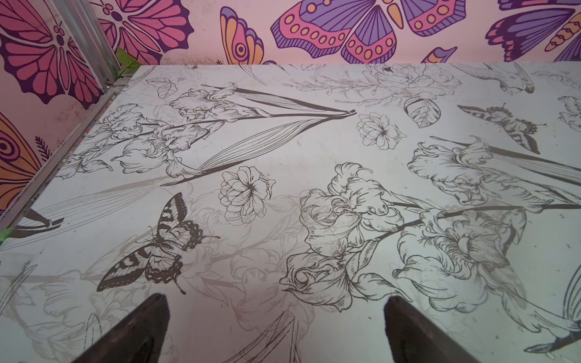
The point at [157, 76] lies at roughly thirty-five centimetres from the camera.
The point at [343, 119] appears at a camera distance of twenty-nine centimetres.
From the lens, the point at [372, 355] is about fourteen centimetres away.
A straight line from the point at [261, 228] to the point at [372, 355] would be eleven centimetres long.
